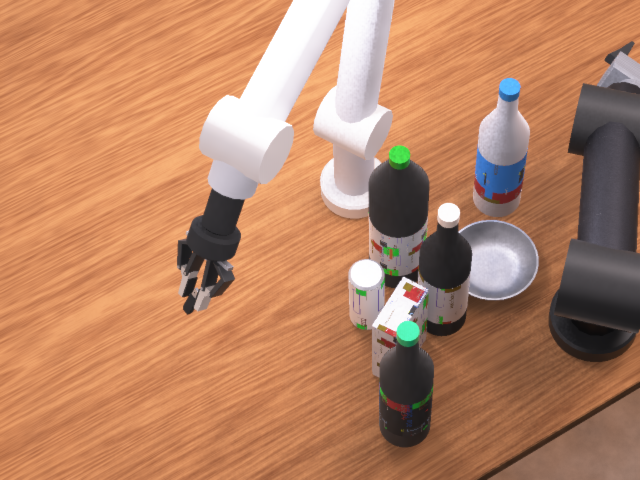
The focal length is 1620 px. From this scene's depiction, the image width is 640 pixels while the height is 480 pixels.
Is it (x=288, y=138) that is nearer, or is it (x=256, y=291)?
(x=288, y=138)

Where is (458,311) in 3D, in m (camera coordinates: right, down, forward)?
(0.206, 0.107, 2.415)

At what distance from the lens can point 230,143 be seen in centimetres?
202.4

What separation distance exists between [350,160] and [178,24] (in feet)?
1.626

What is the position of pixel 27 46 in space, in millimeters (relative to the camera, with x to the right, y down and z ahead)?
(-501, -331, 2774)

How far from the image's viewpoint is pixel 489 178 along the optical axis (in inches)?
97.82

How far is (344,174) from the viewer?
8.243 feet

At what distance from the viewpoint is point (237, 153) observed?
2024mm

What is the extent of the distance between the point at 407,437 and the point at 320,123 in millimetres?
482

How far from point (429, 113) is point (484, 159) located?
250 mm

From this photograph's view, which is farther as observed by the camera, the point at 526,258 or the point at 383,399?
the point at 526,258

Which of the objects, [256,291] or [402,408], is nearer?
[402,408]

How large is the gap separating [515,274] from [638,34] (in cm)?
52.0

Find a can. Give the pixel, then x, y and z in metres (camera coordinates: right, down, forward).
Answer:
(365,292), at (0.067, 0.077, 2.371)

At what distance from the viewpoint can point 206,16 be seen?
110.02 inches

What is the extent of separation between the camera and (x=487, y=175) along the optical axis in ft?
8.141

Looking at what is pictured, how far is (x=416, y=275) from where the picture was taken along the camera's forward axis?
8.203 feet

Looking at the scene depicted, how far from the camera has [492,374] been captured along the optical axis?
2435 mm
